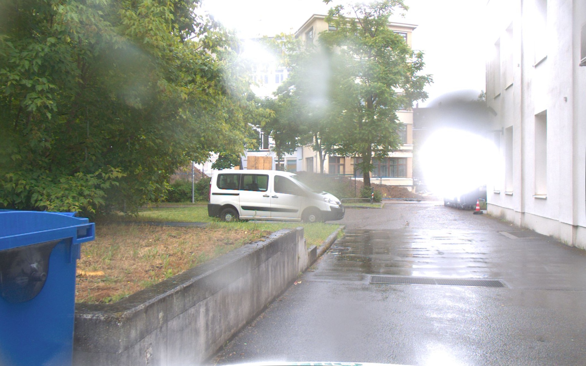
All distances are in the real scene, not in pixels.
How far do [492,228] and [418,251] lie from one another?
514 cm

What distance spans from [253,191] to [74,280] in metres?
14.5

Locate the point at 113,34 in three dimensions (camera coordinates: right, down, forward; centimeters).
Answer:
(-229, -172, 611)

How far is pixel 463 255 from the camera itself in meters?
10.4

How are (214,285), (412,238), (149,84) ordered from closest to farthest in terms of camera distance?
(214,285), (149,84), (412,238)

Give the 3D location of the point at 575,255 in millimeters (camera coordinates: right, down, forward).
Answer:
(5559, 1445, 9861)

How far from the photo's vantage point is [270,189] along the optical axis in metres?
17.0

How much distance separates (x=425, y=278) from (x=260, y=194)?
9.69 metres

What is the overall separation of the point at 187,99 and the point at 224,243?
285 cm

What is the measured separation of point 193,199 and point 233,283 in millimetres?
28264

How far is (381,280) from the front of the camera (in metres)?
7.92

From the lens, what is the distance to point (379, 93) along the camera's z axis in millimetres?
30967

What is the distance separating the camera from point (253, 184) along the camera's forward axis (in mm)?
17106

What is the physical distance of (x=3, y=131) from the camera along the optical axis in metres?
6.83

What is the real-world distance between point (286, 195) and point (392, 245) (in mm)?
5571

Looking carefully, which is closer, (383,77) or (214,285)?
(214,285)

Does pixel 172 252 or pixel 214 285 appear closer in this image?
pixel 214 285

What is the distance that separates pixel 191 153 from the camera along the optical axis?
9499mm

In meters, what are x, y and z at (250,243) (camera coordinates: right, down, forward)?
(-0.58, 0.74, 6.06)

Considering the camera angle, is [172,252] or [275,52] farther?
[275,52]

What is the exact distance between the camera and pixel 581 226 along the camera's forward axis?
11.0 metres

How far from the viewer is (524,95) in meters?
15.6

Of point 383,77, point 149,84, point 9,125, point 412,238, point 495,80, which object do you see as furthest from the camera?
point 383,77
